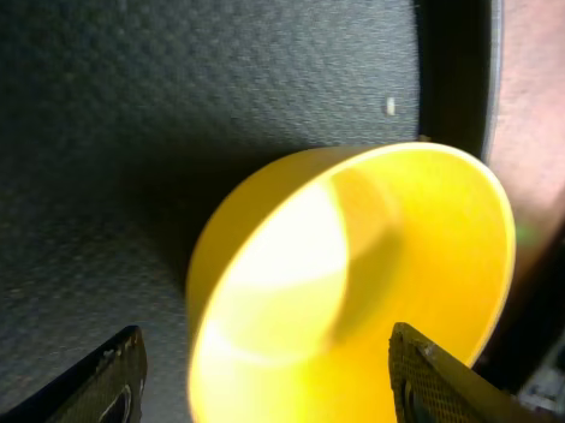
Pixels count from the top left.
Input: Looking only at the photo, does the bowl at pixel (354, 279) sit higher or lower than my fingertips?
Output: The bowl at pixel (354, 279) is higher in the photo.
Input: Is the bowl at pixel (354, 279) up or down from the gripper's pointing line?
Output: You'd move down.
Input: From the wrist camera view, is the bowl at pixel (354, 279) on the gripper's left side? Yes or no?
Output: No
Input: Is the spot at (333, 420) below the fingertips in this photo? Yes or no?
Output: Yes.
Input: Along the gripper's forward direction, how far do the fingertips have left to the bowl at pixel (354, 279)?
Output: 7.5 centimetres along the approach axis.
